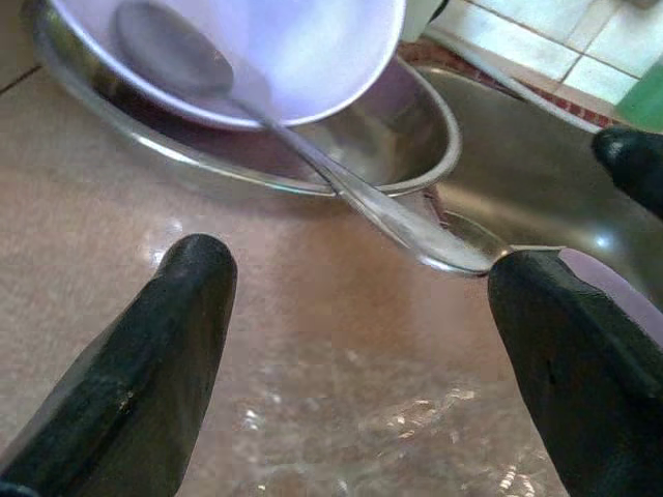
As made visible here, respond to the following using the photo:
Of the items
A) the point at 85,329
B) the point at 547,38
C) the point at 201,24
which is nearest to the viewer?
the point at 85,329

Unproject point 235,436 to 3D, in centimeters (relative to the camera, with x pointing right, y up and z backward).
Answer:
(-2.6, -4.9, -11.1)

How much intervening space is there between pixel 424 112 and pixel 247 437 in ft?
0.569

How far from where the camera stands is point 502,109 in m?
0.422

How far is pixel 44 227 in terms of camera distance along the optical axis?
0.131 m

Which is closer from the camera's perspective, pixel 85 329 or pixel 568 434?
pixel 568 434

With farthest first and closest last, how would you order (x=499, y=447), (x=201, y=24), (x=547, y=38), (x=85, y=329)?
(x=547, y=38)
(x=201, y=24)
(x=499, y=447)
(x=85, y=329)

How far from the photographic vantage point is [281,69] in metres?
0.198

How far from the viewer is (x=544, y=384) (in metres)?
0.079

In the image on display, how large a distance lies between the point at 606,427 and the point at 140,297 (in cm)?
7.8

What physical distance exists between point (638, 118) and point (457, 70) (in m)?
0.253

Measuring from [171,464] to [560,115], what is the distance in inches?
19.03

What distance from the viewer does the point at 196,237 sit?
95mm

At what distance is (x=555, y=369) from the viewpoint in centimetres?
7.5

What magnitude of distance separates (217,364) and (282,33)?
0.173 meters

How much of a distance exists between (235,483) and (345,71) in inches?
6.46

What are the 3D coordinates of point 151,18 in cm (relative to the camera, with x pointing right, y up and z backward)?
(-7.1, 9.2, -16.1)

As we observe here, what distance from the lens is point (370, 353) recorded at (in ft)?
0.475

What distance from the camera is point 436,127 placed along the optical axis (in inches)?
8.01

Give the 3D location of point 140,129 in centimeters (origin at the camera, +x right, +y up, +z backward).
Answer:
(-6.6, 4.2, -14.1)

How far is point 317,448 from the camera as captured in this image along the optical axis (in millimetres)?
116

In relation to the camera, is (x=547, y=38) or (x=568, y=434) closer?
(x=568, y=434)
